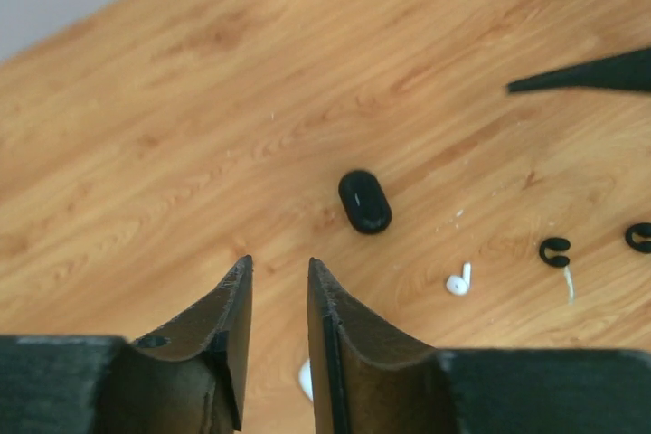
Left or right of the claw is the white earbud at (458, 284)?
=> My answer: right.
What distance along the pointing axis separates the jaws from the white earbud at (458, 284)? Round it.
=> It's 4 in.
